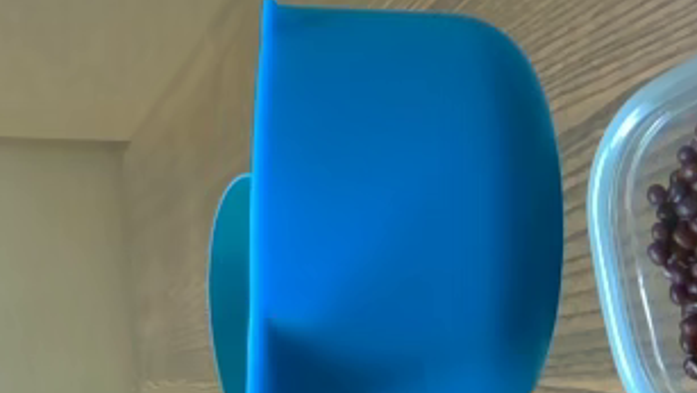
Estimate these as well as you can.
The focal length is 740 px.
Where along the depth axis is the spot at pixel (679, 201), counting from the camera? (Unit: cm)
23.1 centimeters
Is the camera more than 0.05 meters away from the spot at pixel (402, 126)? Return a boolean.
True
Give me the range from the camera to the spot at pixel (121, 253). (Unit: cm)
111.5 centimeters
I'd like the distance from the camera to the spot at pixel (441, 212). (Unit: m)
0.100 meters
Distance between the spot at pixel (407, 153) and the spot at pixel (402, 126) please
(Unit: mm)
4 millimeters
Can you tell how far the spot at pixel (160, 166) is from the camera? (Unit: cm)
97.0 centimeters
